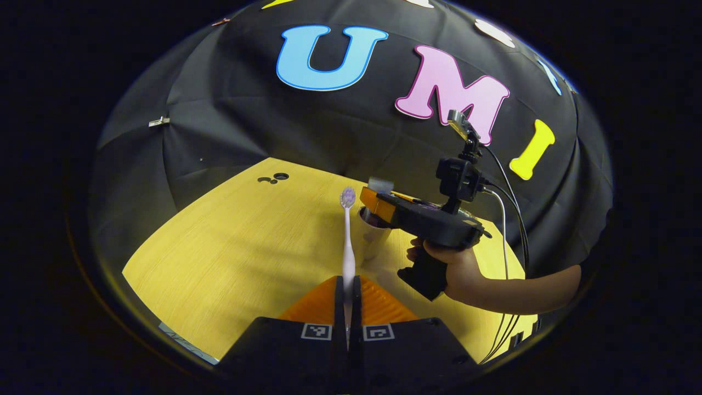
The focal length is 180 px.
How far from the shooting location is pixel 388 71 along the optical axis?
1.170 feet

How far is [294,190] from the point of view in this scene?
1.654 ft

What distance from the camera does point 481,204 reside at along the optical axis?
612 millimetres

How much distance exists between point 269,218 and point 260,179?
8.12 inches

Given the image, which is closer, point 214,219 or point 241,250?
point 241,250

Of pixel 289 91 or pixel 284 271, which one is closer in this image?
pixel 284 271

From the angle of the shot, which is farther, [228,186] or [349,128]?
[349,128]

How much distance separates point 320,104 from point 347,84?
10.9 centimetres

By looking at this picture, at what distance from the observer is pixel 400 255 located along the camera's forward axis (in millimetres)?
377

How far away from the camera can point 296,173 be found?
599mm

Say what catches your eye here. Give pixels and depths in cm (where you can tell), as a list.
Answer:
- white toothbrush (347,241)
- cup (374,241): 30.4 cm
- pale sheet (175,336)
- yellow wooden table (220,247): 26.2 cm

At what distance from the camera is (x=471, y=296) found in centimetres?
13.7

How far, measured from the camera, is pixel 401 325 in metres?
0.063

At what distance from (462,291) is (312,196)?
1.470 feet

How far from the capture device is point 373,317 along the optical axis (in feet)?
0.257

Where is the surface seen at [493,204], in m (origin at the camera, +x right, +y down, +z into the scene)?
(0.651, 0.012, 0.596)

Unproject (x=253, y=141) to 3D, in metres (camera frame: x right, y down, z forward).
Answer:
(-0.368, -0.263, 0.561)

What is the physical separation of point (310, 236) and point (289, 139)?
1.335 ft
